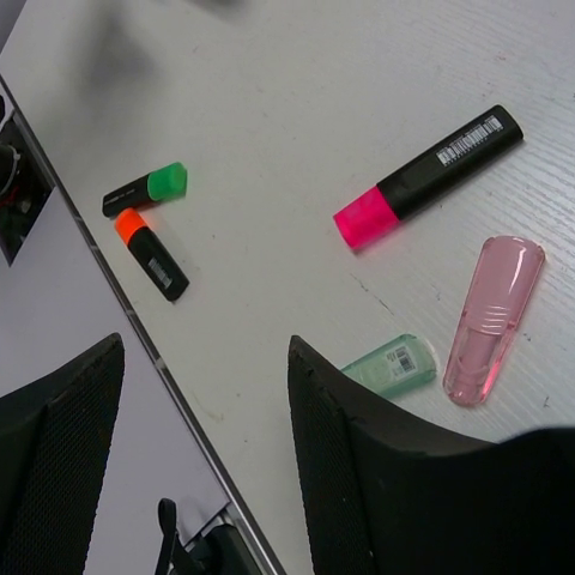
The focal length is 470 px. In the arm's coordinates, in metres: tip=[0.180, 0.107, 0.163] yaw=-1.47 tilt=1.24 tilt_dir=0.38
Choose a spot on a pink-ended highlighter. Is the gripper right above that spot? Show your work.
Pink-ended highlighter: pixel (509, 264)
Spot straight below the gripper: (374, 377)
Gap right in the image ≈ 0.072 m
Gap up in the image ≈ 0.050 m
Image right, in the arm's axes = (cos(yaw), sin(yaw)) = (cos(-1.47), sin(-1.47)) = (0.101, -0.995)
Image up, in the arm's axes = (-sin(yaw), cos(yaw)) = (0.995, 0.101)
Move = gap right · image right + gap up · image up = 0.072 · (0.101, -0.995) + 0.050 · (0.995, 0.101) = (0.057, -0.067) m
New position = tip + move = (0.180, 0.107) + (0.057, -0.067) = (0.237, 0.040) m
Length of the move = √(0.057² + (-0.067)²) = 0.088 m
Lined up (within 0.02 m)? 0.088 ≥ 0.02, so no
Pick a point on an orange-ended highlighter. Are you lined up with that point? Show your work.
Orange-ended highlighter: pixel (137, 236)
Spot straight below the gripper: (374, 377)
Gap right in the image ≈ -0.200 m
Gap up in the image ≈ 0.129 m
Image right, in the arm's axes = (cos(yaw), sin(yaw)) = (cos(-1.47), sin(-1.47)) = (0.101, -0.995)
Image up, in the arm's axes = (-sin(yaw), cos(yaw)) = (0.995, 0.101)
Move = gap right · image right + gap up · image up = -0.200 · (0.101, -0.995) + 0.129 · (0.995, 0.101) = (0.108, 0.212) m
New position = tip + move = (0.180, 0.107) + (0.108, 0.212) = (0.288, 0.319) m
Length of the move = √(0.108² + 0.212²) = 0.238 m
Lined up (within 0.02 m)? 0.238 ≥ 0.02, so no
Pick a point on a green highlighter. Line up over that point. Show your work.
Green highlighter: pixel (400, 365)
Spot straight below the gripper: (374, 377)
Gap right in the image ≈ 0.015 m
Gap up in the image ≈ 0.006 m
Image right, in the arm's axes = (cos(yaw), sin(yaw)) = (cos(-1.47), sin(-1.47)) = (0.101, -0.995)
Image up, in the arm's axes = (-sin(yaw), cos(yaw)) = (0.995, 0.101)
Move = gap right · image right + gap up · image up = 0.015 · (0.101, -0.995) + 0.006 · (0.995, 0.101) = (0.007, -0.014) m
New position = tip + move = (0.180, 0.107) + (0.007, -0.014) = (0.187, 0.093) m
Length of the move = √(0.007² + (-0.014)²) = 0.016 m
Lined up to begin with (within 0.02 m)? 0.016 < 0.02, so yes
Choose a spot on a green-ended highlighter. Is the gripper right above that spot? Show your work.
Green-ended highlighter: pixel (164, 185)
Spot straight below the gripper: (374, 377)
Gap right in the image ≈ -0.169 m
Gap up in the image ≈ 0.169 m
Image right, in the arm's axes = (cos(yaw), sin(yaw)) = (cos(-1.47), sin(-1.47)) = (0.101, -0.995)
Image up, in the arm's axes = (-sin(yaw), cos(yaw)) = (0.995, 0.101)
Move = gap right · image right + gap up · image up = -0.169 · (0.101, -0.995) + 0.169 · (0.995, 0.101) = (0.151, 0.185) m
New position = tip + move = (0.180, 0.107) + (0.151, 0.185) = (0.331, 0.292) m
Length of the move = √(0.151² + 0.185²) = 0.239 m
Lined up (within 0.02 m)? 0.239 ≥ 0.02, so no
